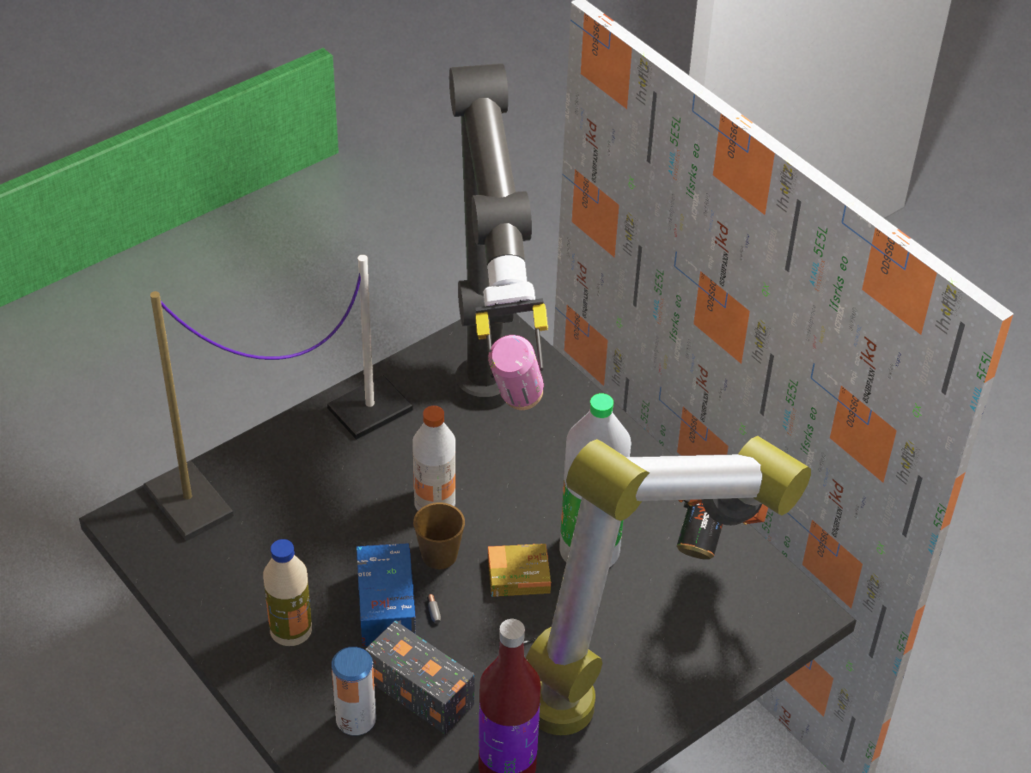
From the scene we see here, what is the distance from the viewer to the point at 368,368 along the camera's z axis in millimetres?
2791

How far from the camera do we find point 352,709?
240.8 centimetres

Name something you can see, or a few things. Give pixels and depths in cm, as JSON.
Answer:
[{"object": "can", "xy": [354, 690], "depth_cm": 237.9}, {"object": "bottle", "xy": [287, 595], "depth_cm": 247.4}]

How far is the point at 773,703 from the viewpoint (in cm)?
318.6

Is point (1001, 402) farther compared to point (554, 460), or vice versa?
point (1001, 402)

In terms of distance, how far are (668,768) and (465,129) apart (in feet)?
3.88

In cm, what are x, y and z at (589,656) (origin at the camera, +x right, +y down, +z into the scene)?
(9.6, 35.0, 239.4)

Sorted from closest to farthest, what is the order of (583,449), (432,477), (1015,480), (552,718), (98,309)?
(583,449)
(552,718)
(432,477)
(1015,480)
(98,309)

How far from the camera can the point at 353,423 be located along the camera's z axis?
2827 mm

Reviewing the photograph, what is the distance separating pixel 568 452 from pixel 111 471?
4.426ft

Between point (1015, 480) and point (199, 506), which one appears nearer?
point (199, 506)

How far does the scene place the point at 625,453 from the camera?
250.2 centimetres

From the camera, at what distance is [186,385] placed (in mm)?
3722

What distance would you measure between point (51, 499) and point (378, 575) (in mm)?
1166

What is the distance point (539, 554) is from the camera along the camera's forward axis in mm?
2643

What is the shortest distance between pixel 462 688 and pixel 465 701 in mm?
37

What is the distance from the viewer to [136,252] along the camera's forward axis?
3.99m

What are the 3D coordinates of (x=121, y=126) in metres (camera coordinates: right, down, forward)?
(-0.914, -0.603, 4.288)
